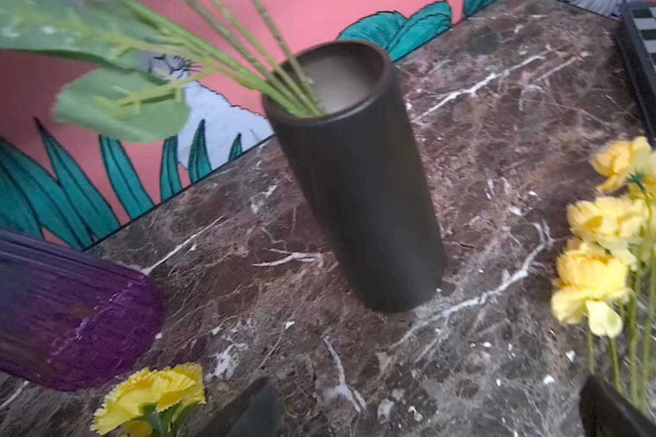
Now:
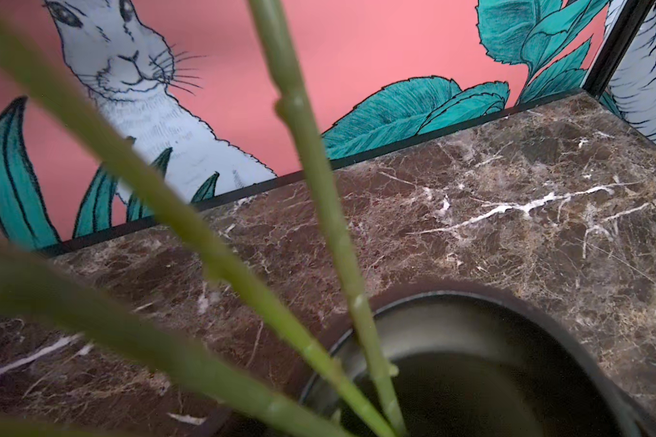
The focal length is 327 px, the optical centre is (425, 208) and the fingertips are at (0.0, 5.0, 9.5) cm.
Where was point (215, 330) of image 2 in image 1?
[266, 219]
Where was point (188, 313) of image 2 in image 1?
[247, 215]
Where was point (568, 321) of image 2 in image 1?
[508, 153]
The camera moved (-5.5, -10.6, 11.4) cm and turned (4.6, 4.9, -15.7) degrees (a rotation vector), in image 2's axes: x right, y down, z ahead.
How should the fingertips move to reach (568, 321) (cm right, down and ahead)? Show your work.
Same point in image 1: (508, 153)
Lens distortion: small, but non-square pixels can throw off triangulation
Depth ≈ 30.8 cm
Right of the camera ≈ 13.4 cm
Down from the camera ≈ 10.0 cm
Offset = (right, down, depth) - fingertips = (13.4, 10.0, 30.8) - (0.0, 5.0, 9.5) = (13.4, 5.0, 21.3) cm
If I closed now, would that point be between the fingertips? no
